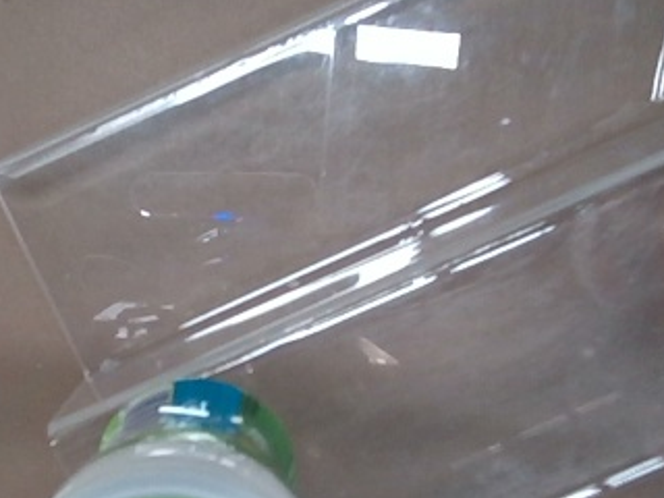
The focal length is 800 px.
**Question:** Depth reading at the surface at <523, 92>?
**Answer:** about 29.9cm

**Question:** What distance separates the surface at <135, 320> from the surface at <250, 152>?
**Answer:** about 7.4cm

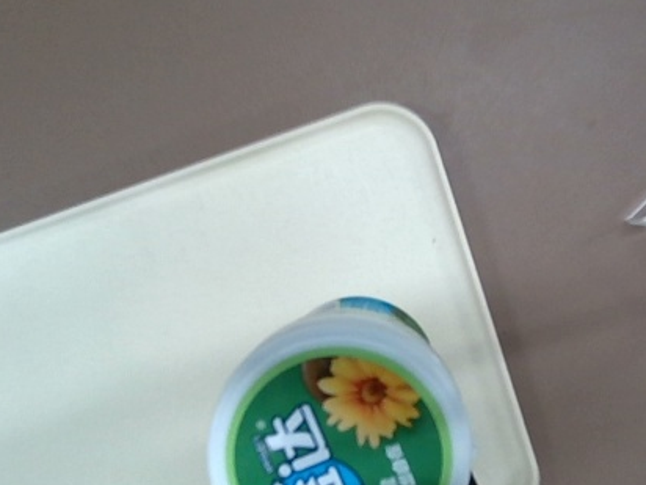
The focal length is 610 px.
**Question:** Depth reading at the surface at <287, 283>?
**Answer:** about 37.7cm

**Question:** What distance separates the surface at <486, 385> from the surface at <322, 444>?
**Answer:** about 26.1cm

